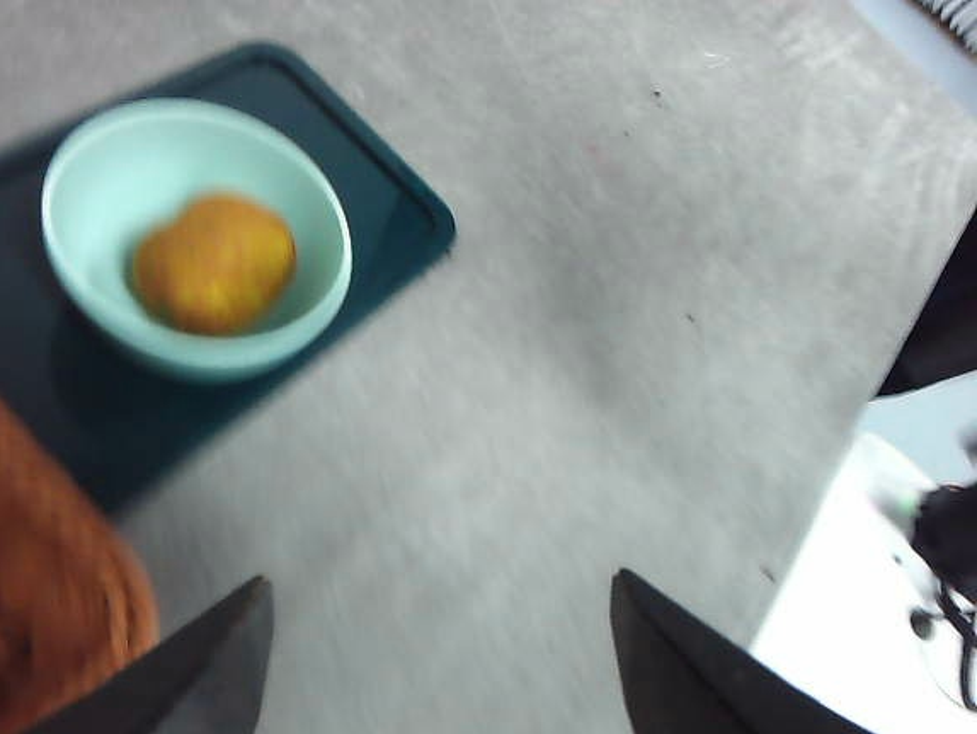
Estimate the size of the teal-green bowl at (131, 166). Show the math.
Real size ≈ 12.8 cm
Opposite edges: (85, 123), (306, 345)
Size in the image = √((306 − 85)² + (345 − 123)²) = 313 px
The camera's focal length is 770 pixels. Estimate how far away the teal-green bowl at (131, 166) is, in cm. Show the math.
Depth = focal length × real size ÷ size in the image = 770 × 12.8 ÷ 313 = 31.5 cm
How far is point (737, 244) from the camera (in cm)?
54.4
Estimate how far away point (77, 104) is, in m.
0.39
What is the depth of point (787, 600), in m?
0.42
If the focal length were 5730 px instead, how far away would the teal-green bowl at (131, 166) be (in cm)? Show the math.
Depth = focal length × real size ÷ size in the image = 5730 × 12.8 ÷ 313 = 234.3 cm
